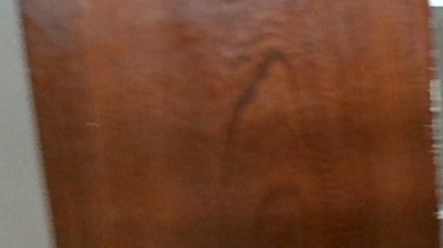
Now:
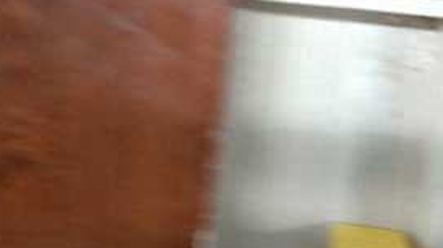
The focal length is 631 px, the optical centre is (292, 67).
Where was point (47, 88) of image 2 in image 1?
out of view
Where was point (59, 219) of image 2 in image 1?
[314, 96]
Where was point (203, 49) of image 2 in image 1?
out of view
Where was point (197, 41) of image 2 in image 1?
out of view
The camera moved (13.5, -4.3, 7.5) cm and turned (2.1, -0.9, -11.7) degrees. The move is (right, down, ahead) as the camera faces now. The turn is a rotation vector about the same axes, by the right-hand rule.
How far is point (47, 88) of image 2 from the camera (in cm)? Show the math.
Same point in image 1: out of view, so can't triangulate
Depth ≈ 31.6 cm
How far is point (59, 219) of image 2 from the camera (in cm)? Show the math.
Same point in image 1: (314, 96)
Lens distortion: small
With the camera's turn undone = (314, 96) rotated by (-2.1, 0.9, 11.7) degrees = (315, 124)
Parallax in x = 315 - 59 = 256 px
Pixels from centre = 315 - 292 = 23 px
Depth = (focal length · move right - pixels from centre · move ahead) / parallax = (631 · 13.5 - 23 · 7.5) / 256 = (8518.5 - 172.5) / 256 = 8346 / 256 = 32.6 cm
